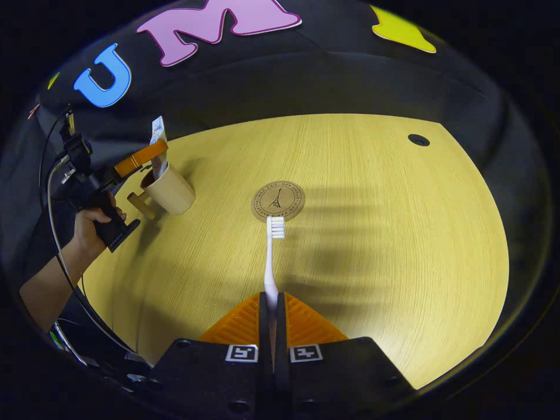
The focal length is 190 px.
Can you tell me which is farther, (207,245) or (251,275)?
(207,245)

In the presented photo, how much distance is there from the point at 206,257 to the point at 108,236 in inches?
6.91

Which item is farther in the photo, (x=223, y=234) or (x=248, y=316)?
(x=223, y=234)

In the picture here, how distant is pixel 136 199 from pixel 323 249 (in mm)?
366

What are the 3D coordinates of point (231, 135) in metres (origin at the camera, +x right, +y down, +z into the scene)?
(-0.149, -0.272, 0.546)

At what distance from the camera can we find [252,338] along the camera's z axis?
0.249 feet

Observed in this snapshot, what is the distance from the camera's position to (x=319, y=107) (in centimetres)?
43.8

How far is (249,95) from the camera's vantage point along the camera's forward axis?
0.424m

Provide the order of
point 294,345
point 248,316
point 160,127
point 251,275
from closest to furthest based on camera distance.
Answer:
point 294,345
point 248,316
point 251,275
point 160,127

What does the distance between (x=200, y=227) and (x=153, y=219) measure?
0.169 meters

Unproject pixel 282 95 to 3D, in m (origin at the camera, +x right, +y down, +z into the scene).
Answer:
(0.013, -0.346, 0.417)

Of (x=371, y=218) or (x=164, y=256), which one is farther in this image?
(x=164, y=256)

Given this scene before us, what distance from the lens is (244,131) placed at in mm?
540

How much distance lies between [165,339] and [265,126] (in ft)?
2.101

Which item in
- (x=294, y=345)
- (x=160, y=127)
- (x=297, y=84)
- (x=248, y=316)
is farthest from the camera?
(x=297, y=84)

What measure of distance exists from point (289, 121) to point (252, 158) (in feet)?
0.671

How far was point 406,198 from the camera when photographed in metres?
0.255

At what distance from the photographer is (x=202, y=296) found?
0.788ft

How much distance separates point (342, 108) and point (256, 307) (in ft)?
1.746

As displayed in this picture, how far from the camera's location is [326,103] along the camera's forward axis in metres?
0.419

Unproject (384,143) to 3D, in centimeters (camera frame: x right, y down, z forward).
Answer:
(23.6, -16.9, 34.9)

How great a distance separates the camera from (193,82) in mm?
364

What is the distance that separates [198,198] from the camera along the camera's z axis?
1.264ft
